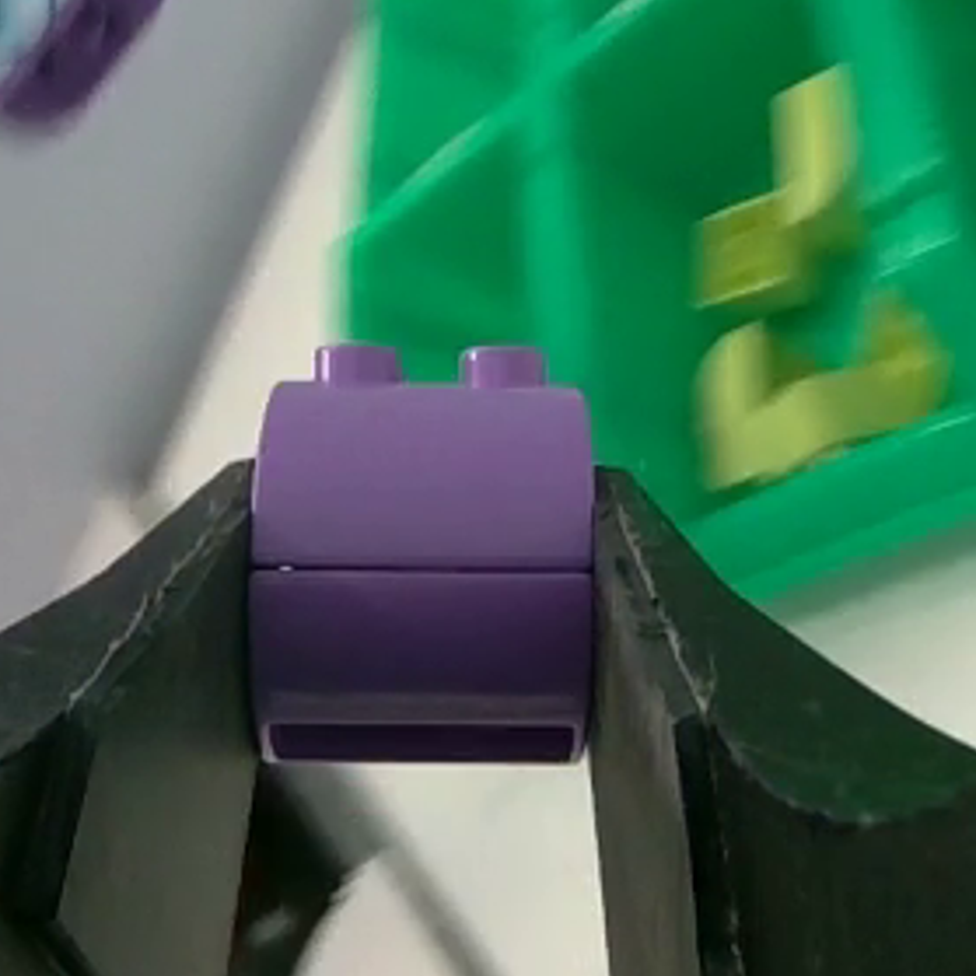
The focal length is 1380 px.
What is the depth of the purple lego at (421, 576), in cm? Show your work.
Actual span ~ 3.7 cm
Edge pixels: (421, 386), (421, 760)
Apparent span = 760 - 386 = 374 px
Distance = focal length * actual span / apparent span = 1380 * 3.7 / 374 = 13.7 cm
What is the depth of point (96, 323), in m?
0.841
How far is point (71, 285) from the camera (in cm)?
82.8
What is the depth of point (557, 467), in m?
0.133
